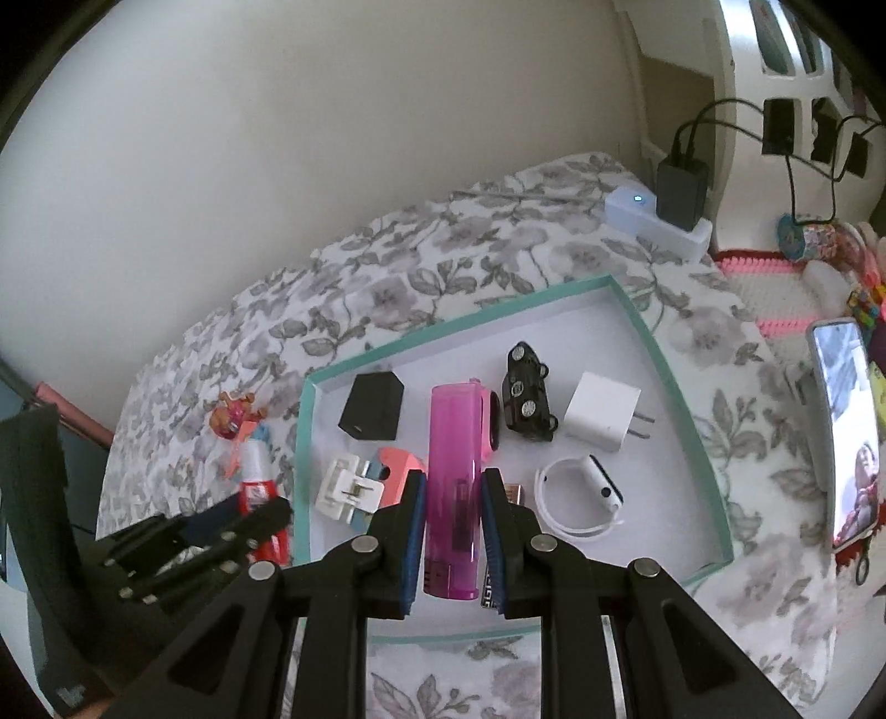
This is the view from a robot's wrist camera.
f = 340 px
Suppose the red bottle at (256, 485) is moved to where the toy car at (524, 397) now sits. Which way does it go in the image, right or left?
Right.

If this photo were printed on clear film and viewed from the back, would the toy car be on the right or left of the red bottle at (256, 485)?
Left.

